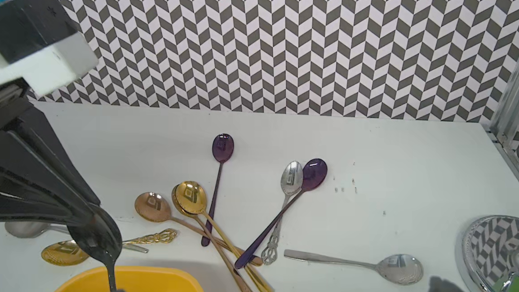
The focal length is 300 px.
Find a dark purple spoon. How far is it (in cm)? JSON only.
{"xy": [316, 167], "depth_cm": 49.6}
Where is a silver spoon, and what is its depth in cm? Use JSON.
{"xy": [400, 268], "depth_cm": 37.5}
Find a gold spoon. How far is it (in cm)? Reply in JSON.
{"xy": [151, 205], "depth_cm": 44.2}
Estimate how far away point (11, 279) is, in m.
0.371
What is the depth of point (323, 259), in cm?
39.1
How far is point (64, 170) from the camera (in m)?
0.214
